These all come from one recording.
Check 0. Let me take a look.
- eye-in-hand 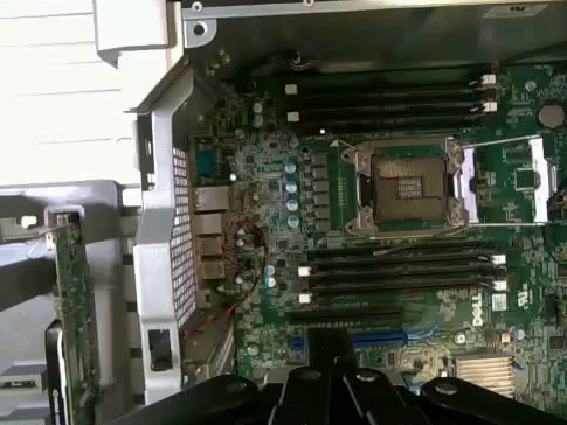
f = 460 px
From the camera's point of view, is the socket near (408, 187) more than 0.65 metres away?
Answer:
No.
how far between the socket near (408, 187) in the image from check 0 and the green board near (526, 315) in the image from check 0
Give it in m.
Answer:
0.142 metres.
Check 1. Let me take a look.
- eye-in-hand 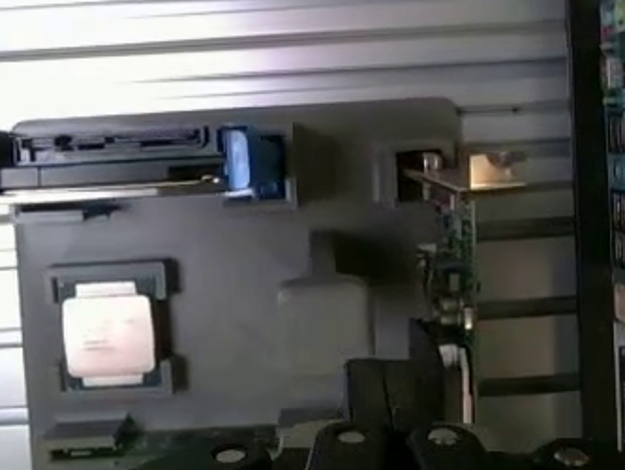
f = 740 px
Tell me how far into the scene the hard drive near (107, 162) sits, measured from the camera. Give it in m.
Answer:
0.208 metres.
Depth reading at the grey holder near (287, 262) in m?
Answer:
0.359 metres.
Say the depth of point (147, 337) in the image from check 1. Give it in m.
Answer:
0.349 metres.
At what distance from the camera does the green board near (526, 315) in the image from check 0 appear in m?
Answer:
0.362 metres.
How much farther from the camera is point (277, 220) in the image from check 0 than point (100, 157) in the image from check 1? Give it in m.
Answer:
0.152 metres.
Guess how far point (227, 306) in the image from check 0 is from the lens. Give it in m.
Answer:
0.359 metres.
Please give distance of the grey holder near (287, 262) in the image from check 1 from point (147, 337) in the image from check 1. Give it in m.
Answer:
0.074 metres.
